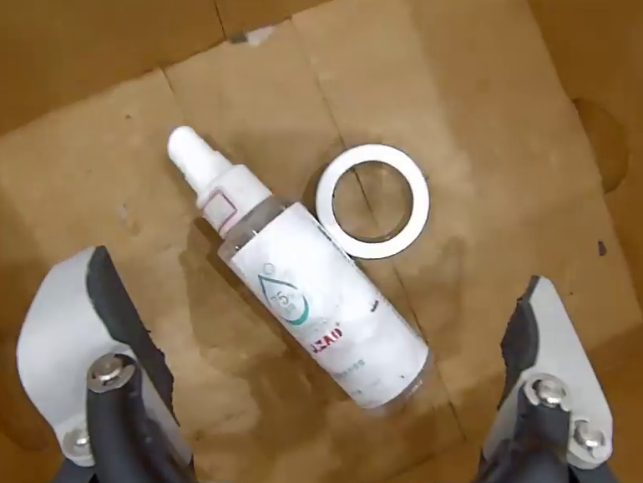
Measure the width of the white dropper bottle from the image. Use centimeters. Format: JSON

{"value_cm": 3.8}

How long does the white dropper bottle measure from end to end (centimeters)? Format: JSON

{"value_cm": 14.1}

